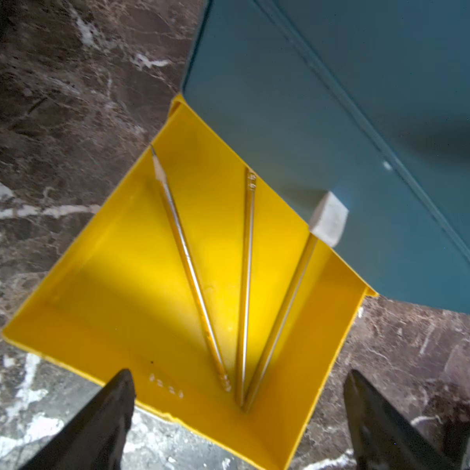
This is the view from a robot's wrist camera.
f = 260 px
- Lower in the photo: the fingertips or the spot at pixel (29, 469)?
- In the photo, the spot at pixel (29, 469) appears lower than the fingertips.
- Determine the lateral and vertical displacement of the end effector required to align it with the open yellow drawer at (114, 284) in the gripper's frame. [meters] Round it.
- To line the gripper up with the open yellow drawer at (114, 284) in its own frame, it should move 0.09 m left and 0.03 m down.
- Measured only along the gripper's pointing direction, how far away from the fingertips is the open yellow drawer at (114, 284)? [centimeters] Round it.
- That'd be 10 cm.
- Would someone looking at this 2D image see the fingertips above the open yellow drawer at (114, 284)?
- No.
